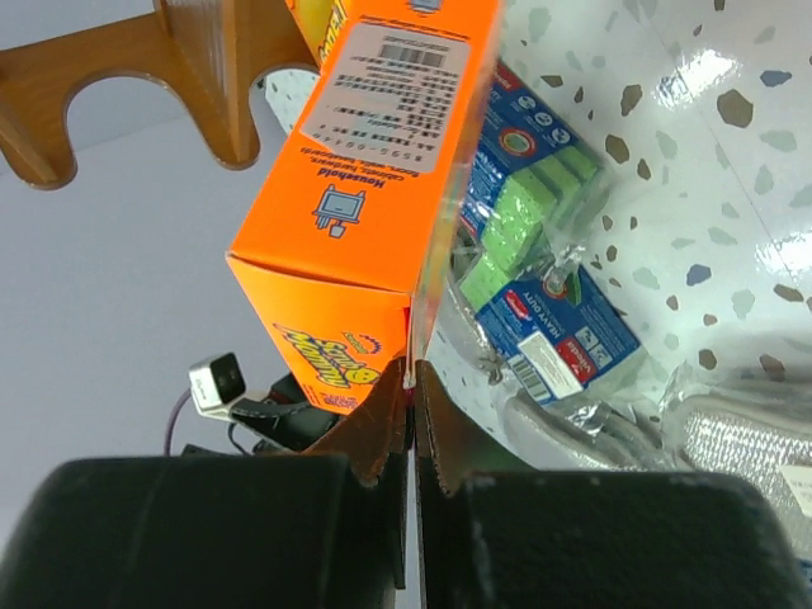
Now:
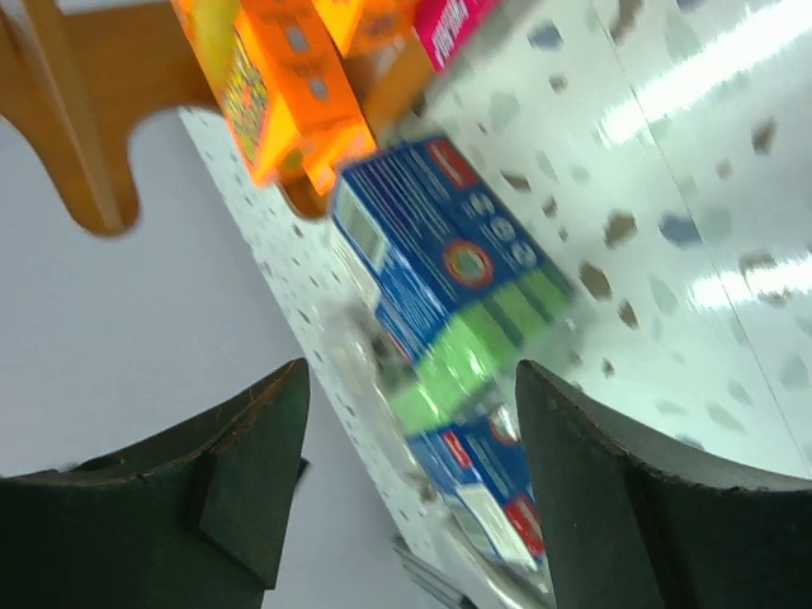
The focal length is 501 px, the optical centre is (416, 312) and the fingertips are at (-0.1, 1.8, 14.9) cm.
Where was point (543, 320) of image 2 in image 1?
[578, 181]
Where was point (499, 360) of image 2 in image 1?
[542, 205]
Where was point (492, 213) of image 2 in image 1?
[535, 108]
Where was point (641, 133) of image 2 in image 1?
[638, 16]
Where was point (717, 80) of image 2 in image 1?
out of view
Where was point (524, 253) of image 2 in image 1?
[561, 134]
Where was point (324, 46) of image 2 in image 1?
out of view
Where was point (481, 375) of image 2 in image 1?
[530, 221]
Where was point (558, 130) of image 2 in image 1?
[580, 28]
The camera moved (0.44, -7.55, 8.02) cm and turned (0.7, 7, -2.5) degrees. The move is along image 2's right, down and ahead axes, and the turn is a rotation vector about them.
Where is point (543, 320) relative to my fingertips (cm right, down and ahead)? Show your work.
Same point in image 1: (578, 181)
Lens distortion: small
Without the rotation = (578, 181) rotated by (-0.7, -7, 2.5) degrees = (517, 197)
Shift in y = 197 - 320 = -123 px
Pixels from centre = 197 - 312 = -115 px
Depth = (focal length · move down - pixels from centre · move ahead) / shift = (501 · (-7.55) - (-115) · 8.02) / (-123) = (-3782.55 - (-922.3)) / (-123) = -2860.25 / (-123) = 23.3 cm
Right of the camera = (x - centre x) · depth / focal length = (543 - 416) · 23.3 / 501 = 5.9 cm
Down from the camera = (y - centre y) · depth / focal length = (320 - 312) · 23.3 / 501 = 0.4 cm
From the fingertips = (right, down, depth) - fingertips = (5.9, 0.4, 23.3) - (-0.1, 1.8, 14.9) = (6.0, -1.4, 8.4) cm
Between the fingers? no
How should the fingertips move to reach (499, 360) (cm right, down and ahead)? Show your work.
Same point in image 1: (542, 205)
Lens distortion: small
Without the rotation = (542, 205) rotated by (-0.7, -7, 2.5) degrees = (483, 218)
Shift in y = 218 - 360 = -142 px
Pixels from centre = 218 - 312 = -94 px
Depth = (focal length · move down - pixels from centre · move ahead) / shift = (501 · (-7.55) - (-94) · 8.02) / (-142) = (-3782.55 - (-753.88)) / (-142) = -3028.67 / (-142) = 21.3 cm
Right of the camera = (x - centre x) · depth / focal length = (499 - 416) · 21.3 / 501 = 3.5 cm
Down from the camera = (y - centre y) · depth / focal length = (360 - 312) · 21.3 / 501 = 2.0 cm
From the fingertips = (right, down, depth) - fingertips = (3.5, 2.0, 21.3) - (-0.1, 1.8, 14.9) = (3.6, 0.2, 6.4) cm
Between the fingers? no
